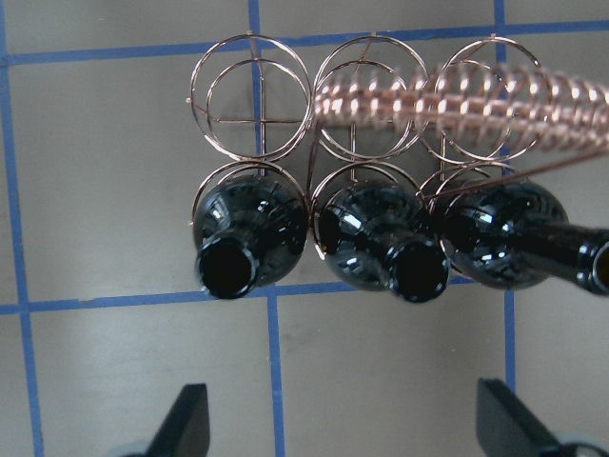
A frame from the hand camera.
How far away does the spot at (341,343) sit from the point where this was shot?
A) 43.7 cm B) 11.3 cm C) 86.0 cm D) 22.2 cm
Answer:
A
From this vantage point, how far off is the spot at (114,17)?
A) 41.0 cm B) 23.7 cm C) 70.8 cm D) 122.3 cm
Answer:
A
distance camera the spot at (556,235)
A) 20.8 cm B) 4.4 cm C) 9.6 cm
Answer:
A
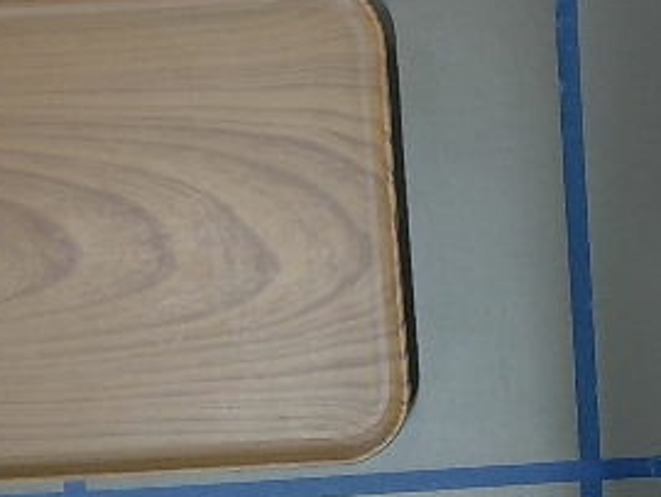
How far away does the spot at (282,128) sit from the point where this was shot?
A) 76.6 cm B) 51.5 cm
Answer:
B
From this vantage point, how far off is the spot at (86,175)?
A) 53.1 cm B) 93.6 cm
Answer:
A
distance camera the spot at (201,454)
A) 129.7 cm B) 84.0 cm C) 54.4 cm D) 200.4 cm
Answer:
C
